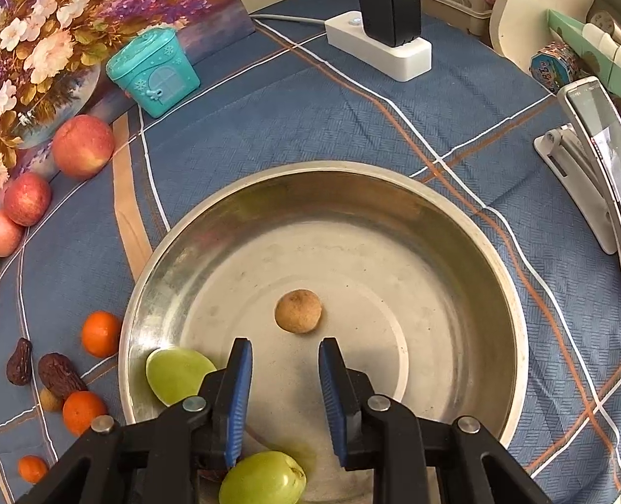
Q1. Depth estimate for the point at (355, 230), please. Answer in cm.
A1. 18.6cm

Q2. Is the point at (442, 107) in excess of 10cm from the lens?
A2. yes

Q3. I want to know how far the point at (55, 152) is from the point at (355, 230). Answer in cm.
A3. 32.5cm

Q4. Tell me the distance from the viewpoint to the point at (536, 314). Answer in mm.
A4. 144mm

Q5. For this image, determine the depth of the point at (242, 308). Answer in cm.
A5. 18.6cm

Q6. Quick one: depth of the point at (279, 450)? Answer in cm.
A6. 14.9cm

